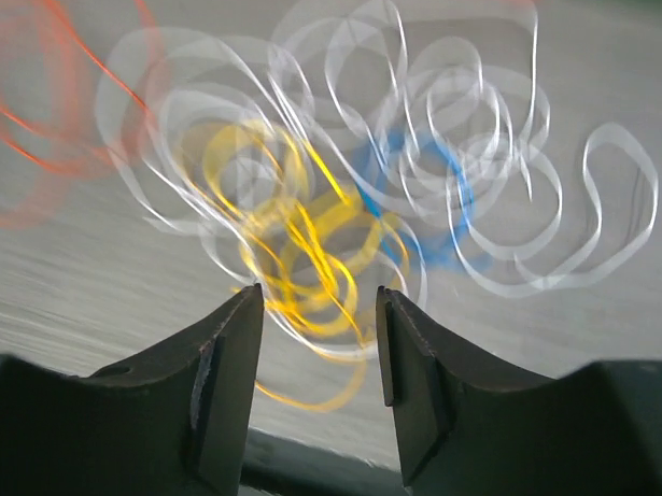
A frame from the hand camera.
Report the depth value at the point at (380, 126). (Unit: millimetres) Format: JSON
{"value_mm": 276}

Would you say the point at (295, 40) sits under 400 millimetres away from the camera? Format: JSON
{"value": true}

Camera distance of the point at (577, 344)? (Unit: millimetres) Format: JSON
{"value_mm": 287}

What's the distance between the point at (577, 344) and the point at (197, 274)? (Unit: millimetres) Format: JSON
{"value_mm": 264}

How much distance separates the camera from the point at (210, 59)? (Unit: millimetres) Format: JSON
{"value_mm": 274}

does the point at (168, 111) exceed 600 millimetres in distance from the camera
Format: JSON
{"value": false}

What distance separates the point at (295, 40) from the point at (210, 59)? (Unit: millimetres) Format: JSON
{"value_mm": 57}

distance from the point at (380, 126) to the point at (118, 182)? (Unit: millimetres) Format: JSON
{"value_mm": 178}

